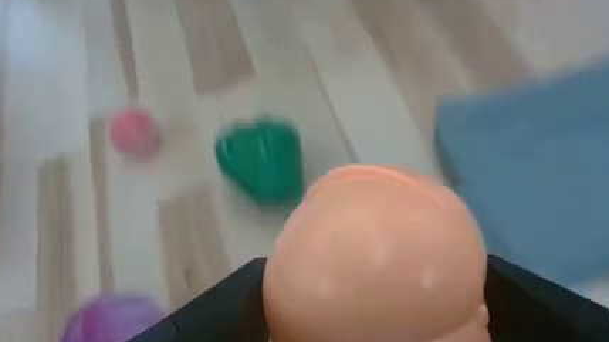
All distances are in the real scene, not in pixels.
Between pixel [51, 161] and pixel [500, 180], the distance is 0.312 metres.
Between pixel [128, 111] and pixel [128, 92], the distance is 0.052 metres.
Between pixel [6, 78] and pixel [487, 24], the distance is 0.400 metres.
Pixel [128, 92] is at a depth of 0.371 metres.
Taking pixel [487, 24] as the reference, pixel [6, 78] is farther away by 0.106 metres.
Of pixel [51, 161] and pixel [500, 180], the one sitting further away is pixel [51, 161].
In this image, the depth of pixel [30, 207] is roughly 0.335 metres.
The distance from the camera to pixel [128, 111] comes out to 0.326 metres.
